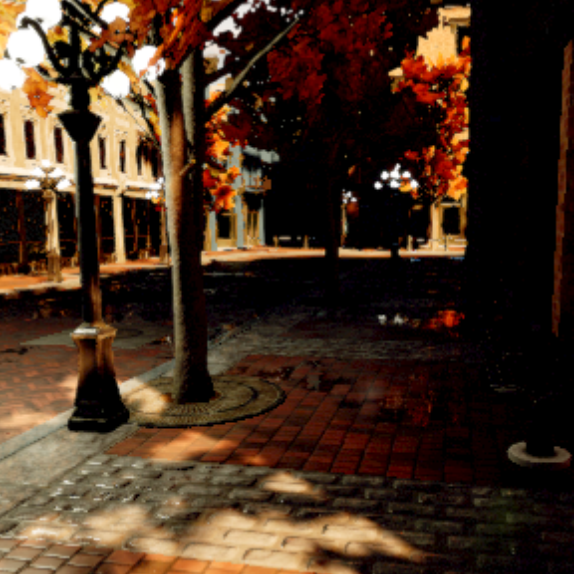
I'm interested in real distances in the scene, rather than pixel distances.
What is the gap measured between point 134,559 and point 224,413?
8.14ft

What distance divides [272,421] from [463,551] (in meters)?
2.56

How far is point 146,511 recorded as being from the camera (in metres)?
3.83

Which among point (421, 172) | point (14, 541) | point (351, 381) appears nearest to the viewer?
point (14, 541)

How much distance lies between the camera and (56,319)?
1285cm

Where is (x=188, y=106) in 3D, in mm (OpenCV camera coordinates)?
(-958, -1734, 6307)

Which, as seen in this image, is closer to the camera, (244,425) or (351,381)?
(244,425)

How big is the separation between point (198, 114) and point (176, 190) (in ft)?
3.46

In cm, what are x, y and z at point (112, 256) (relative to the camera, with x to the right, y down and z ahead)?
(-791, -133, 2915)

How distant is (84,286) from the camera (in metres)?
5.33

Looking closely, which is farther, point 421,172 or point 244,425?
point 421,172

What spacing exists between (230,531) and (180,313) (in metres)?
2.84

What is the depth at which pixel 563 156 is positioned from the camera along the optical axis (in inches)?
268

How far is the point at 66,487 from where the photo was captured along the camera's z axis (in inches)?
166

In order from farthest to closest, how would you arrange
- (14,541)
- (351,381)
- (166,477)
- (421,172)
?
1. (421,172)
2. (351,381)
3. (166,477)
4. (14,541)

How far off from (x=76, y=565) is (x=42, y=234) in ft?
74.9

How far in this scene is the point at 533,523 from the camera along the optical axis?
356 cm

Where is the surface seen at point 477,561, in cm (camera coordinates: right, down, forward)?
(97, 140, 317)

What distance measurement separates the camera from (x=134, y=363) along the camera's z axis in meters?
8.65

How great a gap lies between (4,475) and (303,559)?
7.86ft

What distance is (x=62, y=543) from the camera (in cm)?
346

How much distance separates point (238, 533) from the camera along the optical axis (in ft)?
11.6

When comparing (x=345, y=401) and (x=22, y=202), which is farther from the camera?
(x=22, y=202)
